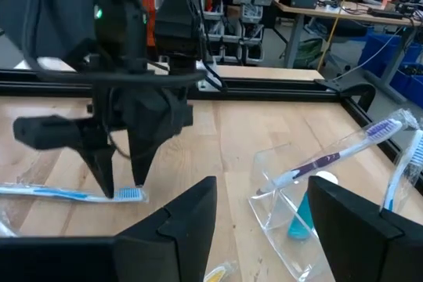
The in-plane displacement between the gripper axis and the cup at pixel (x=287, y=195) amounts to 5.9 cm to the right and 13.9 cm down.
Moving straight along its axis, the tool tip reaches the level of the cup at pixel (x=287, y=195) after 21.0 cm.
